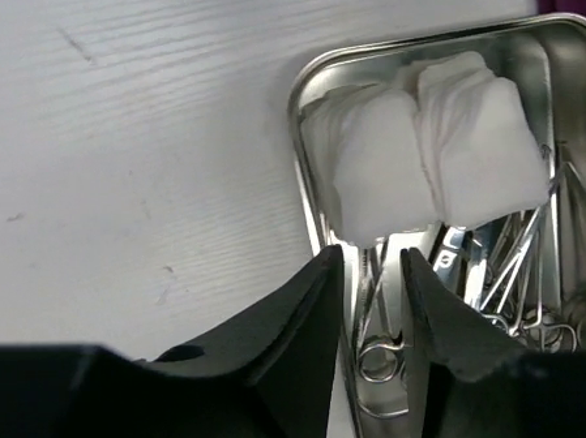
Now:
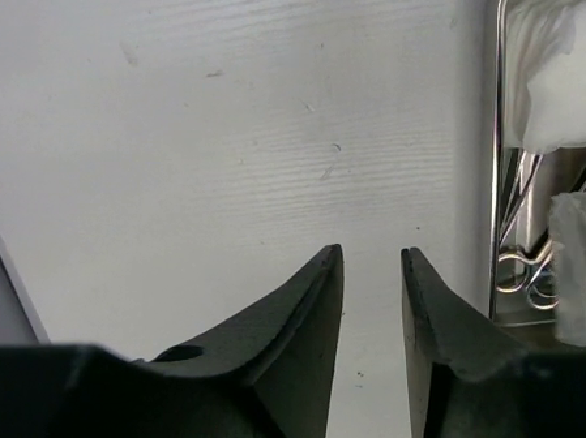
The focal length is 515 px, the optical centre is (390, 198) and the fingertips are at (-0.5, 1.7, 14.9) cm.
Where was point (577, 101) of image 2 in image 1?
[397, 186]
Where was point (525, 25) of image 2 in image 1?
[328, 123]
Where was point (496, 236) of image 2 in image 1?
[355, 333]
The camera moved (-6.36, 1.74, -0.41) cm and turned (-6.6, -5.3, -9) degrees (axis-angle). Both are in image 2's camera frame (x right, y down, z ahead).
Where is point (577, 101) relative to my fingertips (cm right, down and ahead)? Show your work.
Same point in image 1: (397, 186)
Lens distortion: small
Corrected for the turn = (397, 186) rotated by (6.6, 5.3, 9) degrees = (452, 131)
Shift in x = 452 - 577 = -125 px
Pixels from centre = 452 - 390 = 62 px
Depth = (focal length · move right - pixels from centre · move ahead) / shift = (515 · (-6.36) - 62 · (-0.41)) / (-125) = (-3275.4 - (-25.42)) / (-125) = -3249.98 / (-125) = 26.0 cm
Right of the camera = (x - centre x) · depth / focal length = (577 - 390) · 26.0 / 515 = 9.4 cm
Down from the camera = (y - centre y) · depth / focal length = (101 - 198) · 26.0 / 515 = -4.9 cm
From the fingertips = (right, down, depth) - fingertips = (9.4, -4.9, 26.0) - (-0.5, 1.7, 14.9) = (9.9, -6.6, 11.1) cm
Between the fingers? no
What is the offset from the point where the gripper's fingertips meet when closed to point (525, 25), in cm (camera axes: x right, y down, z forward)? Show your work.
Same point in image 1: (328, 123)
Lens distortion: small
Corrected for the turn = (328, 123) rotated by (6.6, 5.3, 9) degrees = (392, 57)
Shift in x = 392 - 525 = -133 px
Pixels from centre = 392 - 390 = 2 px
Depth = (focal length · move right - pixels from centre · move ahead) / shift = (515 · (-6.36) - 2 · (-0.41)) / (-133) = (-3275.4 - (-0.82)) / (-133) = -3274.58 / (-133) = 24.6 cm
Right of the camera = (x - centre x) · depth / focal length = (525 - 390) · 24.6 / 515 = 6.4 cm
Down from the camera = (y - centre y) · depth / focal length = (25 - 198) · 24.6 / 515 = -8.3 cm
From the fingertips = (right, down, depth) - fingertips = (6.4, -8.3, 24.6) - (-0.5, 1.7, 14.9) = (6.9, -10.0, 9.7) cm
Between the fingers? no
